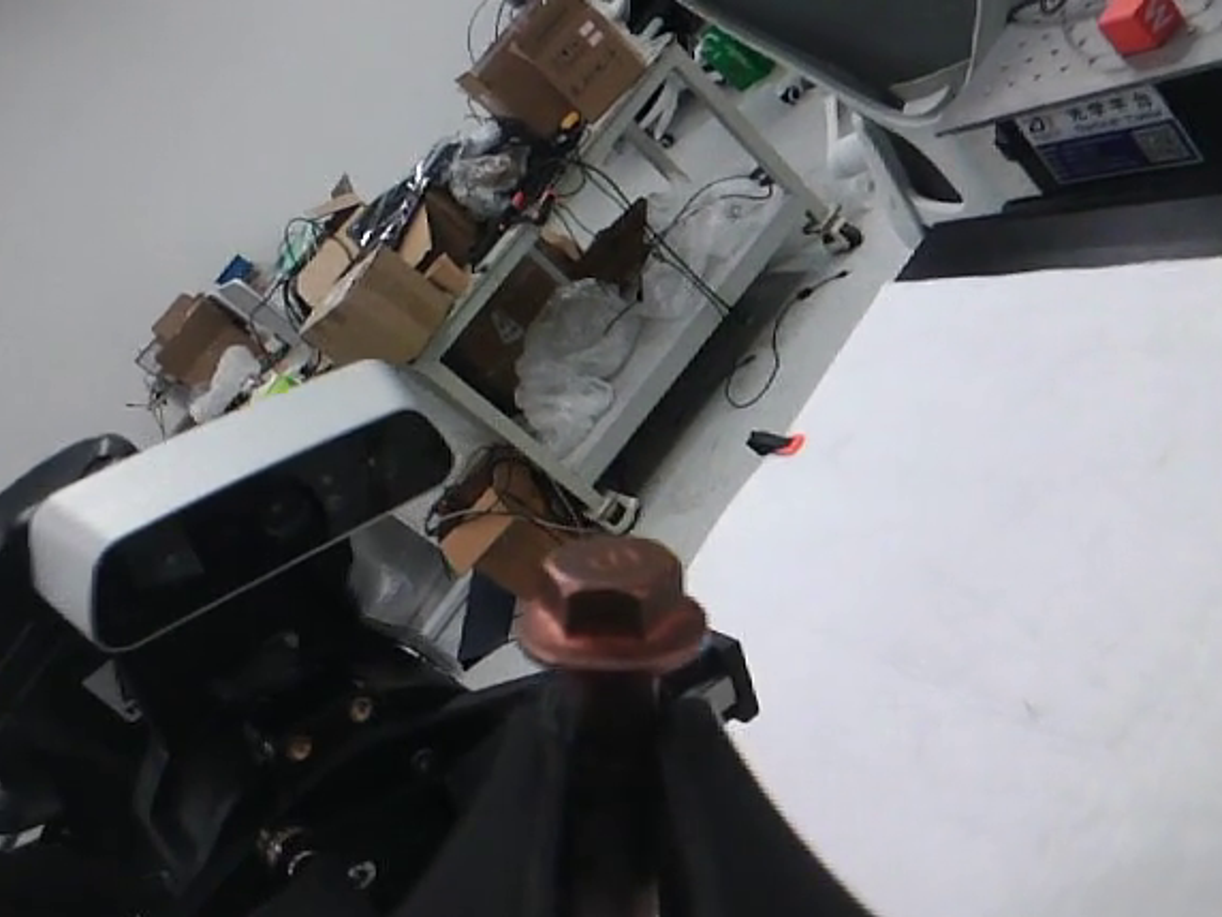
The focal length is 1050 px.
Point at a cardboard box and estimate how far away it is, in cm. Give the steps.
Position in the image: (195, 330)
Endpoints: (157, 360), (234, 317)
Apparent size = √((234 − 157)² + (360 − 317)²) = 88 px
Physical size ≈ 32.5 cm
Depth = focal length × physical size ÷ apparent size = 1050 × 32.5 ÷ 88 = 387.8 cm
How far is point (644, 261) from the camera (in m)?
3.35
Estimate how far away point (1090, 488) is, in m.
0.57
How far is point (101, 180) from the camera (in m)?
4.08
